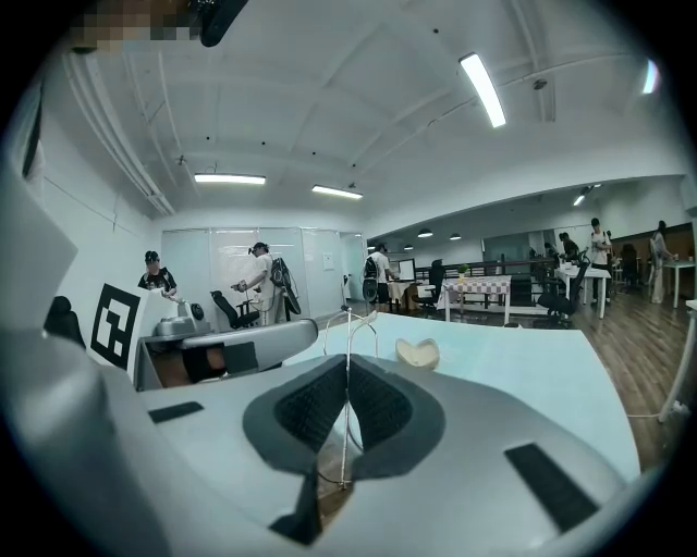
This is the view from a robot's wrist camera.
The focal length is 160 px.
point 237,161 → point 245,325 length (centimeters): 330
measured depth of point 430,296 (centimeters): 280
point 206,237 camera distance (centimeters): 282
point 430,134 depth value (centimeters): 241
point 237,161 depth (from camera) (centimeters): 253
